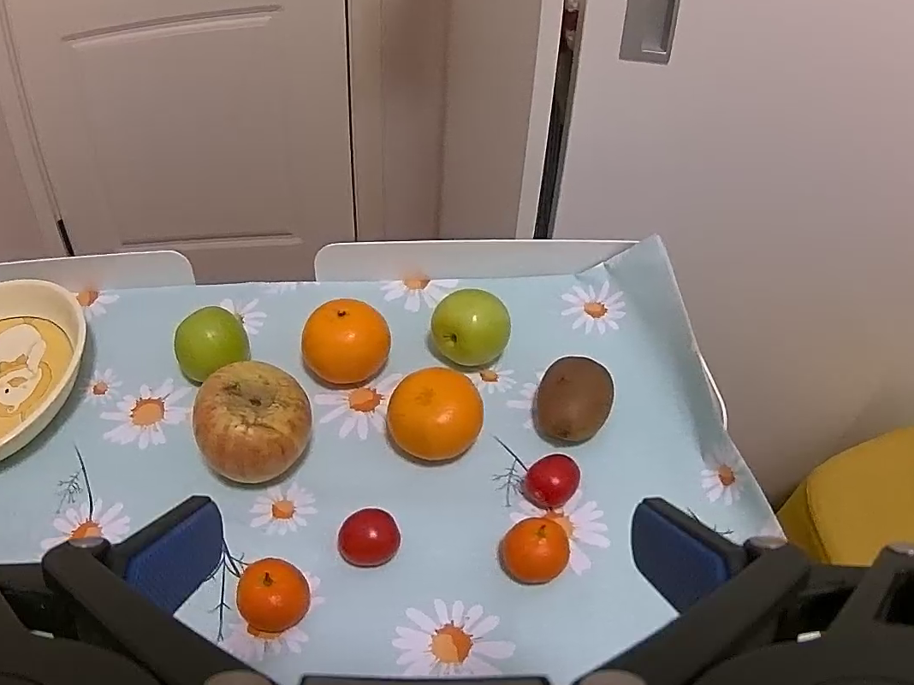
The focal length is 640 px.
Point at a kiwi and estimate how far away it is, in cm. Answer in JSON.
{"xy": [572, 398], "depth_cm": 39.3}
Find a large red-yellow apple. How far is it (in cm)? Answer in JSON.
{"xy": [252, 420], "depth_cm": 34.4}
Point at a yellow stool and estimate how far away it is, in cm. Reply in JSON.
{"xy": [904, 528], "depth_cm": 68.9}
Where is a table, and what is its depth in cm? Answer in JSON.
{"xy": [671, 306], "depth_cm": 44.5}
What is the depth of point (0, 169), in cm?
119.4
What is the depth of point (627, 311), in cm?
48.7
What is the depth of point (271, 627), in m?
0.303
